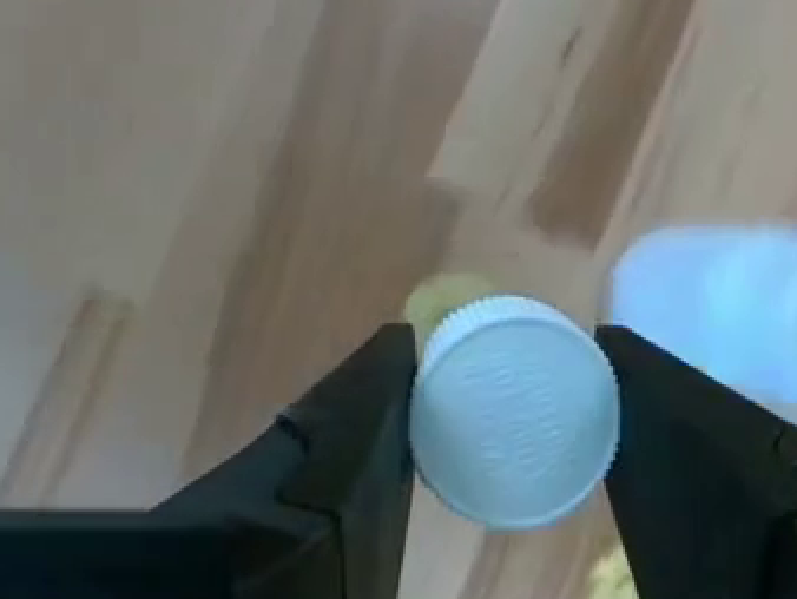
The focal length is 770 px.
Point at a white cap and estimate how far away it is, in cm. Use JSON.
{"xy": [515, 397], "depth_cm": 8.9}
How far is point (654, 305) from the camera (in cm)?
16.8
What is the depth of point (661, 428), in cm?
8.1
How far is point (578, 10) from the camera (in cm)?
17.3
